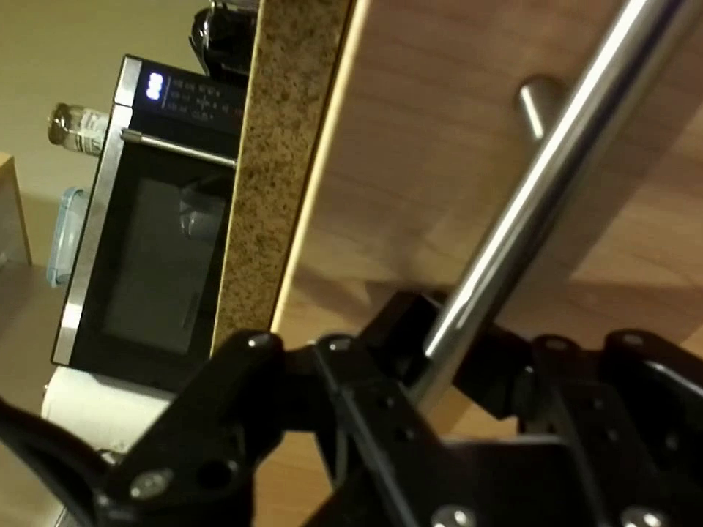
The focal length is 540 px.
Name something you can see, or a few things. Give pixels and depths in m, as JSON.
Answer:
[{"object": "slim metal handle", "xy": [532, 184], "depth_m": 0.117}]

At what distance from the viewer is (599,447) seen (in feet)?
0.287

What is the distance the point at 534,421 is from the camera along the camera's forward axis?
0.330ft

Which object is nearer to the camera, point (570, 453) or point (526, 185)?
point (570, 453)

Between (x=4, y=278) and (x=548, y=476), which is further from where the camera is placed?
(x=4, y=278)

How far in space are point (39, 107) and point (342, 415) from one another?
202.1cm

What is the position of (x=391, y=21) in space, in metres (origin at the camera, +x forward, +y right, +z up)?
(0.115, 0.008, 0.052)

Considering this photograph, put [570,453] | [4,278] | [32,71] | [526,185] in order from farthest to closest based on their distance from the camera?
1. [32,71]
2. [4,278]
3. [526,185]
4. [570,453]

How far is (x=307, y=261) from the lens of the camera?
0.154 m

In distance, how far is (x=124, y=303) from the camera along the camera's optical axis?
802mm

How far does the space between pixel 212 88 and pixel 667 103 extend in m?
0.769

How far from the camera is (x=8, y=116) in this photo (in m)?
1.682

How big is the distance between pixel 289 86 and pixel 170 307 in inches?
24.12

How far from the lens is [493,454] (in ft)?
0.307

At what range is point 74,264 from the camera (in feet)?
2.569

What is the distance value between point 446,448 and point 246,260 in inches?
11.07

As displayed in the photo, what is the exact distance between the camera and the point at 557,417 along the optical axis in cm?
9.7

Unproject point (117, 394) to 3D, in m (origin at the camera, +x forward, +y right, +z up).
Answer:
(0.803, -0.357, -0.200)
